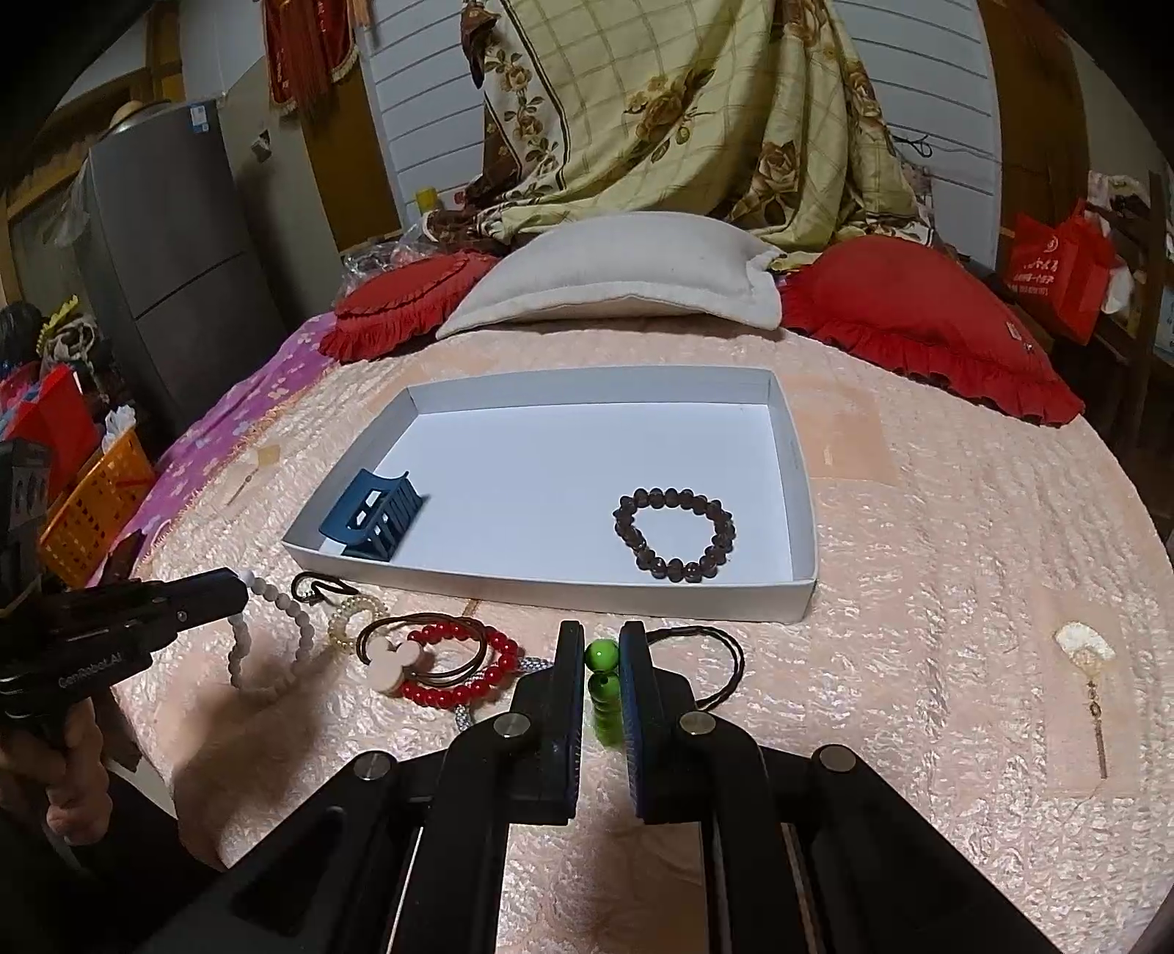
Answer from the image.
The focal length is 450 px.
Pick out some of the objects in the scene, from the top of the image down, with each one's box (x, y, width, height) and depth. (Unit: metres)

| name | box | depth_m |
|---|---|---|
| white pillow | [437, 211, 344, 127] | 0.431 |
| red ruffled pillow | [319, 251, 179, 112] | 0.556 |
| white cardboard box | [283, 365, 534, 257] | 0.319 |
| dark brown bead bracelet | [613, 488, 123, 95] | 0.237 |
| black cord bracelet | [290, 571, 70, 34] | 0.278 |
| black cord bracelet | [355, 613, 134, 75] | 0.222 |
| red bead bracelet | [398, 620, 125, 89] | 0.211 |

